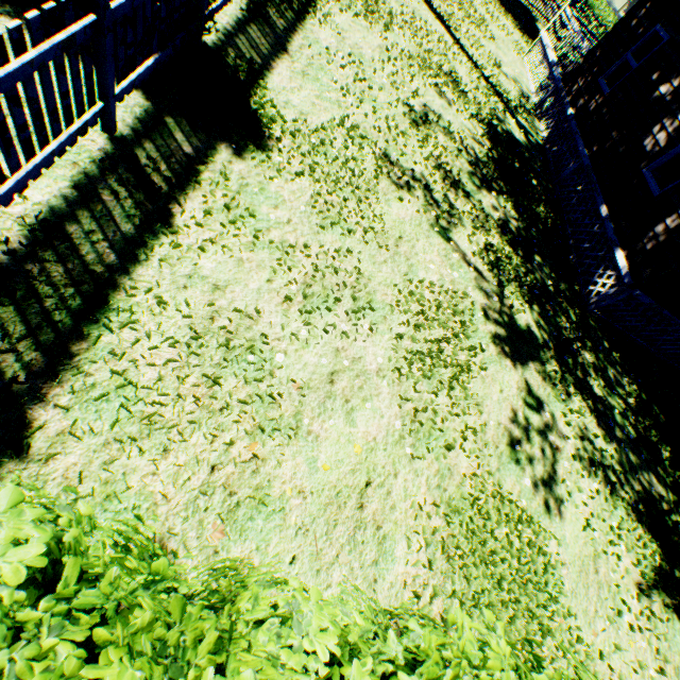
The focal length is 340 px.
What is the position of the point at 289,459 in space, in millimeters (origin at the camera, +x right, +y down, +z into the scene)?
(-513, 1214, 3453)

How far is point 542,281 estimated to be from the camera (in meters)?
7.74

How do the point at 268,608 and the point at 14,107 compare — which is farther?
the point at 14,107

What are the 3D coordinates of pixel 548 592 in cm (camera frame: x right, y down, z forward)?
(263, 317, 428)

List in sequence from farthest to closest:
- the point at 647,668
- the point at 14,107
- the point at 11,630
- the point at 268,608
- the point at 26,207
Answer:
the point at 647,668
the point at 26,207
the point at 14,107
the point at 268,608
the point at 11,630

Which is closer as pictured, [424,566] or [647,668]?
[424,566]

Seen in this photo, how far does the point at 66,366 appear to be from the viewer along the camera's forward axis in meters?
2.88

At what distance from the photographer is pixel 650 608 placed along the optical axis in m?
5.05

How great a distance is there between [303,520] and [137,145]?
4.64 m

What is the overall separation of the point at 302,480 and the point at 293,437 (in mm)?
436

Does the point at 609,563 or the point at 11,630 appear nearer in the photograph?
the point at 11,630

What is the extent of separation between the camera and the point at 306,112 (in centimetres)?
599

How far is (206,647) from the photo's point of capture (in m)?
1.08

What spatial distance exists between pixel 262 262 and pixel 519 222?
7.06 m

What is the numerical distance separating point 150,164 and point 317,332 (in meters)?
2.82

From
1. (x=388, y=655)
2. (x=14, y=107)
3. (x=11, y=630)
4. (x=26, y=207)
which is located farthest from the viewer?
(x=26, y=207)

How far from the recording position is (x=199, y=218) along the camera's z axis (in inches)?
161

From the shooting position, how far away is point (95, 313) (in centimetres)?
314

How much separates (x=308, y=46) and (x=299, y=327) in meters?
6.34

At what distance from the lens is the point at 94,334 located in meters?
3.07

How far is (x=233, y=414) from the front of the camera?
11.0ft

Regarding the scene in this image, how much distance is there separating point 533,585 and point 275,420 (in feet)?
12.6

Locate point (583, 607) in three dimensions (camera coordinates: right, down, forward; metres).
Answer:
(3.24, 3.55, 4.52)
